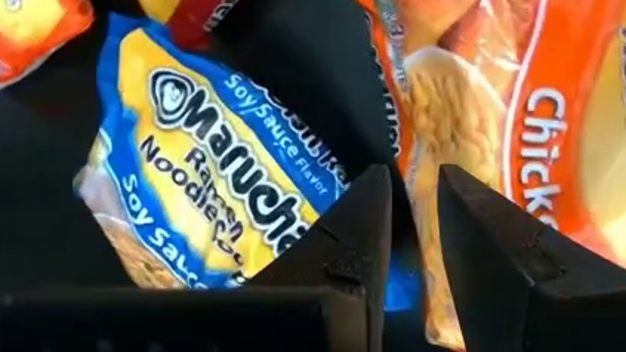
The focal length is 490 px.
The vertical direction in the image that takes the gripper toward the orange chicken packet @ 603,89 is up.
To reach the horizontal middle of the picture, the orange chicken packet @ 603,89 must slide left.
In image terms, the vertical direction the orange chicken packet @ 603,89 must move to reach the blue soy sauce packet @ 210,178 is down.
